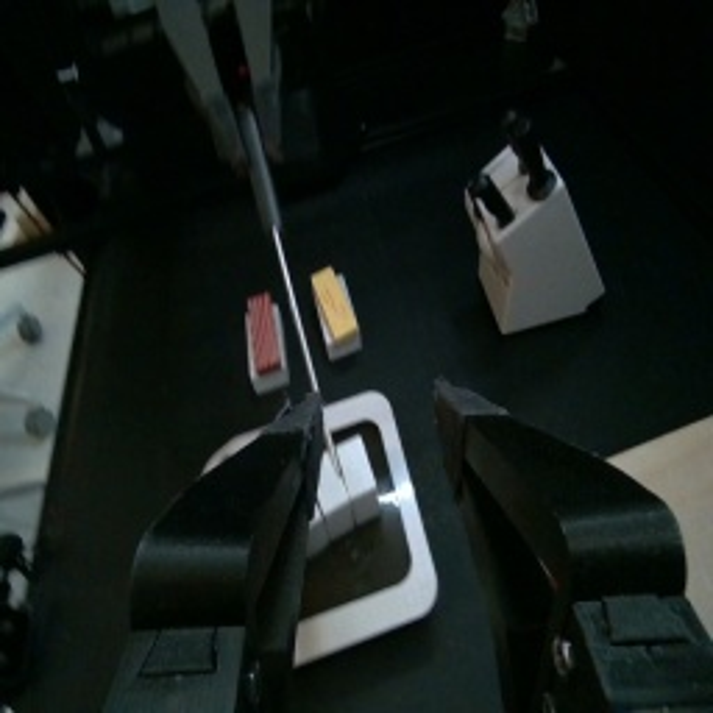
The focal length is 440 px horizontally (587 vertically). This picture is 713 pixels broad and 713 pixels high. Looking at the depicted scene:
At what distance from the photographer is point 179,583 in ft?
0.236

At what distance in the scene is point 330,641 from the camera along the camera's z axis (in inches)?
11.45

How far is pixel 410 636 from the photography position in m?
0.307

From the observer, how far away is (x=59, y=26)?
59.6cm

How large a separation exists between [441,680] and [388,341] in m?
0.233

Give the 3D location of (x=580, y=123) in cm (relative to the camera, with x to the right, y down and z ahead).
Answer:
(30.4, -23.7, 59.5)

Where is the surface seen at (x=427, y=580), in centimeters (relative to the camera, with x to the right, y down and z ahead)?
(4.8, 11.7, 30.2)

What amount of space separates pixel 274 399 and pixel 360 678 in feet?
0.662

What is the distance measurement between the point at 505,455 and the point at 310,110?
20.81 inches

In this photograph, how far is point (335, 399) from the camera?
415mm

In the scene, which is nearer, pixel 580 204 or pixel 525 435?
pixel 525 435

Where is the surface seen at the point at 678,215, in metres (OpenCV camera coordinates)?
(0.356, -0.116, 0.483)

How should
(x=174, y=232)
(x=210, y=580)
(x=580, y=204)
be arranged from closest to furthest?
(x=210, y=580)
(x=580, y=204)
(x=174, y=232)

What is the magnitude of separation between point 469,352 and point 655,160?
1.030 feet

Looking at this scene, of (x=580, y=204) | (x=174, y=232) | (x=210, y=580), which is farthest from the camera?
(x=174, y=232)

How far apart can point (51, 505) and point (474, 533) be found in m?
0.421

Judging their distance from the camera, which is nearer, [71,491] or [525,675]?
[525,675]

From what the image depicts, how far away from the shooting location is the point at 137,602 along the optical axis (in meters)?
0.072

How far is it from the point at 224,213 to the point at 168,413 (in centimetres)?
24.8

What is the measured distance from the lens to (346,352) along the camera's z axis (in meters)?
0.438

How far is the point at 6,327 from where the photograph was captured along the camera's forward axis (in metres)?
1.367

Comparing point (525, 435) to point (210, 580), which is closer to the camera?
point (210, 580)

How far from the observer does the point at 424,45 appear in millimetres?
730
